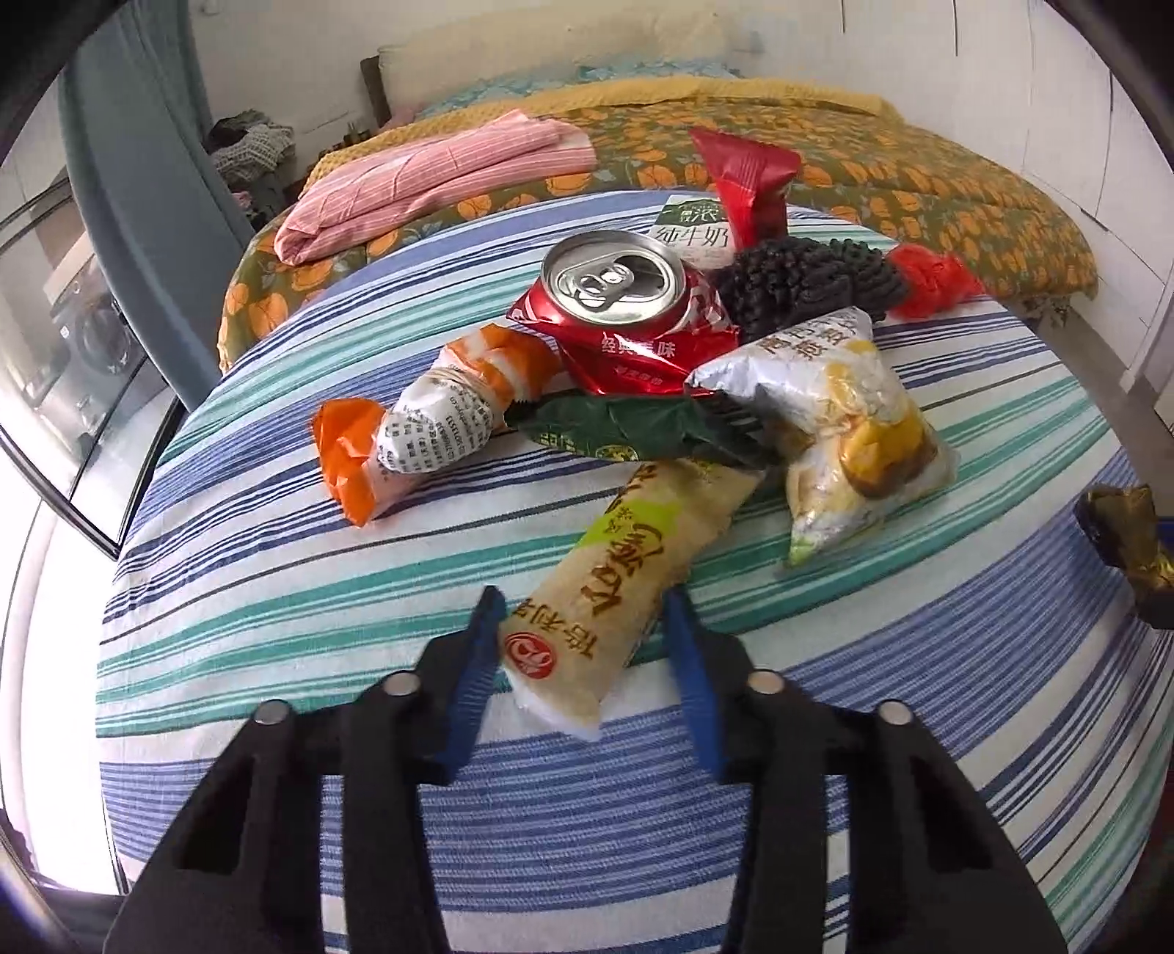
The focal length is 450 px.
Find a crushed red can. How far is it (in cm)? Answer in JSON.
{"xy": [633, 319], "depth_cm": 14.6}
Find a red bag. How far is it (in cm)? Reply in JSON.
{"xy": [752, 173], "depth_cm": 12.5}
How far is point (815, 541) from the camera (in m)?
0.117
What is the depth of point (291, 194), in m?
1.437
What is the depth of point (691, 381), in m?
0.141
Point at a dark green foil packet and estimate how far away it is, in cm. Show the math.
Pixel: (588, 425)
Opposite edges: (505, 418), (750, 433)
Span in the image = sqrt((750 - 505)^2 + (433 - 418)^2) = 245 px
Real span: about 7.6 cm
Depth = focal length * real span / span in the image = 450 * 7.6 / 245 = 14.0 cm
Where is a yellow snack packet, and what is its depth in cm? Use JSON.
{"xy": [569, 641], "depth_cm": 10.2}
